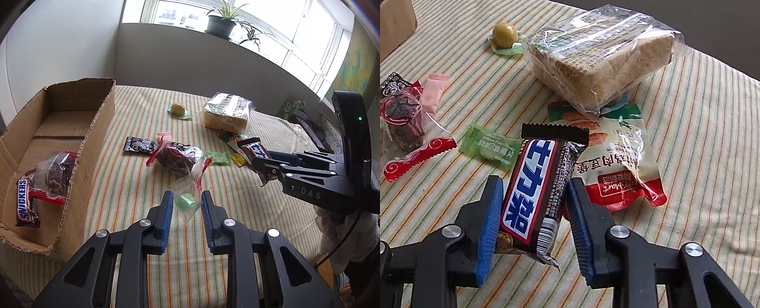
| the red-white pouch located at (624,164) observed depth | 162 millimetres |
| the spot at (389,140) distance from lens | 164 millimetres |
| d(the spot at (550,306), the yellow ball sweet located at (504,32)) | 233 millimetres |
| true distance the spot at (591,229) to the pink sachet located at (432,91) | 180 millimetres |
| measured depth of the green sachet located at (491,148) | 172 millimetres |
